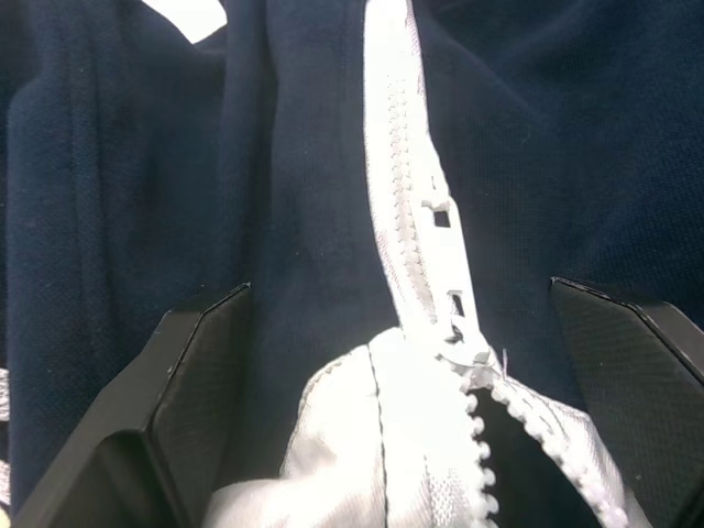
Relative to the camera, pixel (158, 40) is deeper than the slider located at (457, 330) by 28 millimetres.
Of pixel (472, 132) and pixel (50, 227), the one farther from the camera is pixel (472, 132).
Looking through the camera, pixel (347, 18) is about 110 millimetres away.
Looking through the camera, pixel (43, 46) is about 92 millimetres away.
In this image, the depth of pixel (537, 171) is roughly 110 millimetres.
Pixel (575, 175) appears at a camera distance of 110 millimetres.
